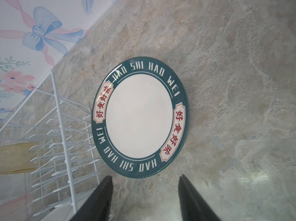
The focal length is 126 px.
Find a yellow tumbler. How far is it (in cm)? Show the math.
Position in the image: (10, 157)
Opposite edges: (10, 145), (12, 173)
Apparent span = √((12 − 10)² + (173 − 145)²) = 28 px
Actual span ≈ 7.3 cm
Depth = focal length × actual span / apparent span = 126 × 7.3 / 28 = 32.9 cm
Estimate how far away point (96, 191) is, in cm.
7.7
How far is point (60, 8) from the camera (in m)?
0.329
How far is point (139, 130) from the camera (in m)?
0.234
